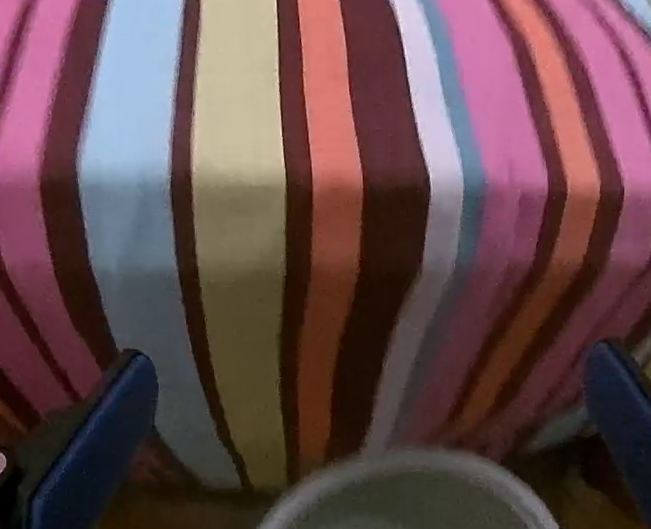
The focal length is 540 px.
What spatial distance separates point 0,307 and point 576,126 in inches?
9.47

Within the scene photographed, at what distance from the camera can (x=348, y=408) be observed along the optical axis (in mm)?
278

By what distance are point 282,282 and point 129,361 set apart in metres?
0.09

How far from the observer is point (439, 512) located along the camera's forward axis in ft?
1.52

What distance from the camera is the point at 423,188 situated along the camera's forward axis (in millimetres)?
177

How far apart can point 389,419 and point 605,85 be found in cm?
21.0

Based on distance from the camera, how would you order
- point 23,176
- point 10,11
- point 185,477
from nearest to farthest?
point 23,176 < point 10,11 < point 185,477

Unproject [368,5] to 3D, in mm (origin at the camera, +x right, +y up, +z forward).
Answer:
(16, 105, 201)

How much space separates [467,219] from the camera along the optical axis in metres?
0.18

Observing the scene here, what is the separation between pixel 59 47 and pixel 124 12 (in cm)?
2.9

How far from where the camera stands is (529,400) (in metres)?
0.31

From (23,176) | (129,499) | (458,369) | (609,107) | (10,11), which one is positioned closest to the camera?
(23,176)

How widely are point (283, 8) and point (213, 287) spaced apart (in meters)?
0.11

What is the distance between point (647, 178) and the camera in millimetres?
193

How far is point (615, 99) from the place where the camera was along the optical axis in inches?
8.04

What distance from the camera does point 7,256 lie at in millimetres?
167

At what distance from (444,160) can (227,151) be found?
0.240ft

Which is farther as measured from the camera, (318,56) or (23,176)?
(318,56)

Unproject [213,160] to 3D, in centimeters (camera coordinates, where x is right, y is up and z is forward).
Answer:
(-3.6, 3.2, 16.7)

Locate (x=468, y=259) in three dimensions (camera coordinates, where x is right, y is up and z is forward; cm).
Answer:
(5.3, 0.2, 19.3)

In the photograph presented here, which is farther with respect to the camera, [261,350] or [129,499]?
[129,499]

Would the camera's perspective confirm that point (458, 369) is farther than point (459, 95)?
Yes

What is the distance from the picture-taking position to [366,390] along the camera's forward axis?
263mm
